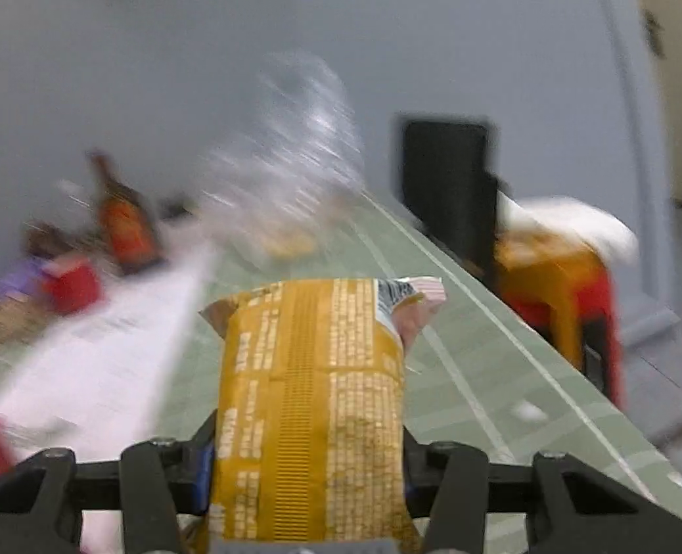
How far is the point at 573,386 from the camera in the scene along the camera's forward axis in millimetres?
267

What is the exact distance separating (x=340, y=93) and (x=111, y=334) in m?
0.579

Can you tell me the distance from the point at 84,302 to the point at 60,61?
549 millimetres

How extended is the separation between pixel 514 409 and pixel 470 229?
0.301m

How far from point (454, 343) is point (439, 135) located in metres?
0.391

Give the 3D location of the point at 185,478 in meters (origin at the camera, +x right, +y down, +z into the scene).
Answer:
(-0.031, 0.041, 0.090)

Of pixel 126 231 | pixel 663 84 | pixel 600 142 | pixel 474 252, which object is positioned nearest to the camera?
pixel 474 252

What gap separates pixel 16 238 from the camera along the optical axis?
0.946m

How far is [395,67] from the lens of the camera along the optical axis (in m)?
0.975

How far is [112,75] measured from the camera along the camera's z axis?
884 mm

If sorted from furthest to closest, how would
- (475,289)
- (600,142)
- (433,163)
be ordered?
(600,142) > (433,163) > (475,289)

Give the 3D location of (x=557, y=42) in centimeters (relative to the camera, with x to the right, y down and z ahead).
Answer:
(52.8, -56.7, 100.2)

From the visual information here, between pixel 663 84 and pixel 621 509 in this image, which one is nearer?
pixel 621 509

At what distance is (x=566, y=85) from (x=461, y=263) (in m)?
0.766

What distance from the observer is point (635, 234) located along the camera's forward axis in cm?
119.5

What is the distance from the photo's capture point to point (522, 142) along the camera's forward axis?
1069 millimetres

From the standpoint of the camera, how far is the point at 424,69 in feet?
3.229

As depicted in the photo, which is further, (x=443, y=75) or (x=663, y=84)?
(x=663, y=84)

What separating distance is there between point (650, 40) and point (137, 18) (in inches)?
95.11

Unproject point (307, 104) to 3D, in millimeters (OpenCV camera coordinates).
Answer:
(-58, -314, 852)

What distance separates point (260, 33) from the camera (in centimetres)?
91.2

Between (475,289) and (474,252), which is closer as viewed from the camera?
(475,289)

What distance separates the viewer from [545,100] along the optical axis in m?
1.044
